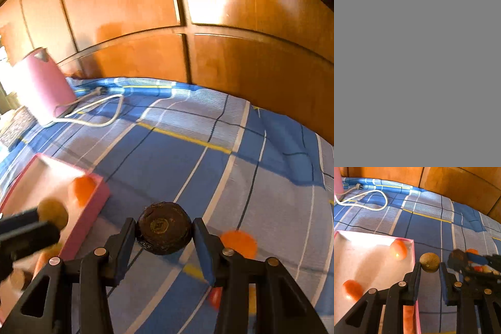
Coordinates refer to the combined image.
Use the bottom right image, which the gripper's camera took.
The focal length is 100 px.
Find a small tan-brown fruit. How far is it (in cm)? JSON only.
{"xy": [429, 262], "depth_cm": 11.9}
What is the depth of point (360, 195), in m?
0.29
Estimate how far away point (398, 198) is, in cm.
32.3
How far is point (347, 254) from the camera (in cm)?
15.9
